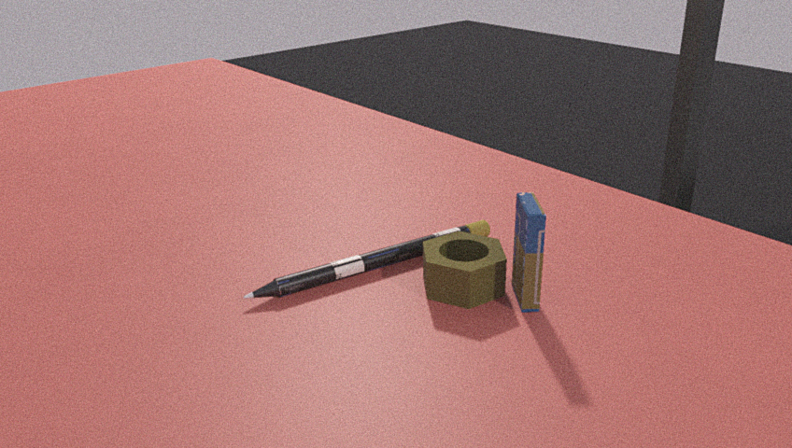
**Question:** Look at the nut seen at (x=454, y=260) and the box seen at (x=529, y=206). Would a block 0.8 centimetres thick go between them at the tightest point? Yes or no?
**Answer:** no

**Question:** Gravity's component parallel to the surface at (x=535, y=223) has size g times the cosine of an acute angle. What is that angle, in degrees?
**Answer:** 0

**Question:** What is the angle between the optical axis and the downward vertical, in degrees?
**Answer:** 65

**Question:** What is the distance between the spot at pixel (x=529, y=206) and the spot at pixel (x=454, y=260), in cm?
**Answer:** 4.5

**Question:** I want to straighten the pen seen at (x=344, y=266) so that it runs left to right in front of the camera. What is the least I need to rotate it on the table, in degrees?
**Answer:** 31

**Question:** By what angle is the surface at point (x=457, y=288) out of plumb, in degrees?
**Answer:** 0

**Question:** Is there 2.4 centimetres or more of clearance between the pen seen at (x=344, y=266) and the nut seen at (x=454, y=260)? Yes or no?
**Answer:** no

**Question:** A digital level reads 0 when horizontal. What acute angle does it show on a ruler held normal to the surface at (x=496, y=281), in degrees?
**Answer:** 0

